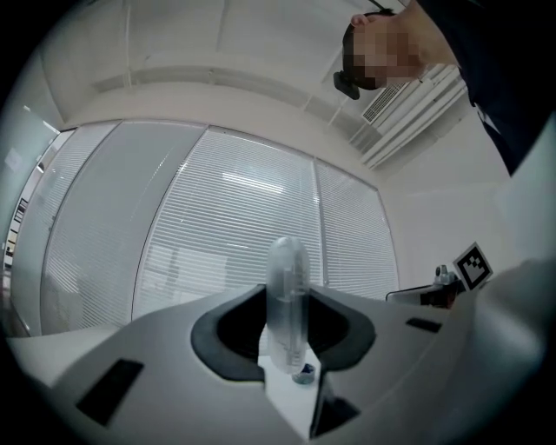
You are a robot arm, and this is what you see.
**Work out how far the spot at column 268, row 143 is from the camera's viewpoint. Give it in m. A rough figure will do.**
Depth: 1.05 meters.

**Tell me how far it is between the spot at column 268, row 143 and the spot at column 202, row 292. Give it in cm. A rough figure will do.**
They're about 118 centimeters apart.

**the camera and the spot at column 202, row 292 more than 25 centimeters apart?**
yep

